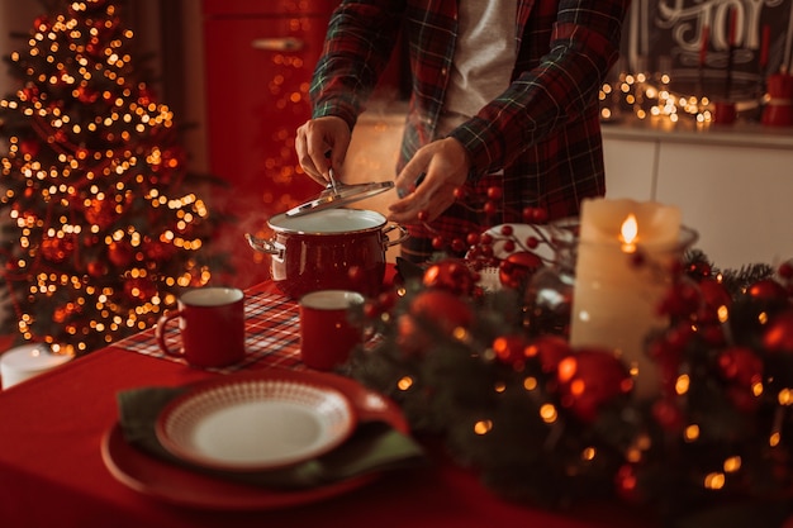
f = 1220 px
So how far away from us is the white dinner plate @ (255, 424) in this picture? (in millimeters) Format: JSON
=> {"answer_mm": 1171}
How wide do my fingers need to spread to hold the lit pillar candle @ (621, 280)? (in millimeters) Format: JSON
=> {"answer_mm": 85}
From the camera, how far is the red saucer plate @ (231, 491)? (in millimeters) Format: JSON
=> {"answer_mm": 1078}
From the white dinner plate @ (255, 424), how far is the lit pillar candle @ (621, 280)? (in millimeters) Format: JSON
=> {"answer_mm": 373}
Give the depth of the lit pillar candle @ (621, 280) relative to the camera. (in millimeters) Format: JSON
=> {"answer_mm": 1121}
